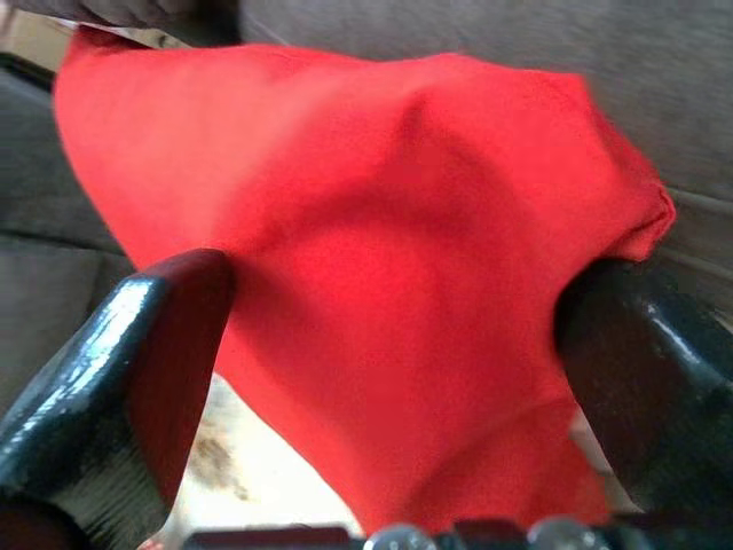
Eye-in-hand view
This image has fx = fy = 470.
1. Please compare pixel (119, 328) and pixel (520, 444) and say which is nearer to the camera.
pixel (119, 328)
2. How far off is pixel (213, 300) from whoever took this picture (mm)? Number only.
88
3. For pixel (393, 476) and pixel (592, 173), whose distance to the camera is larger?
pixel (393, 476)
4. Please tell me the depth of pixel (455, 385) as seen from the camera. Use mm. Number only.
95
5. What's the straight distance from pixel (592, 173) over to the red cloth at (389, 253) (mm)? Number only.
39
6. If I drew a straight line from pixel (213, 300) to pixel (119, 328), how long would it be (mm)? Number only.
27
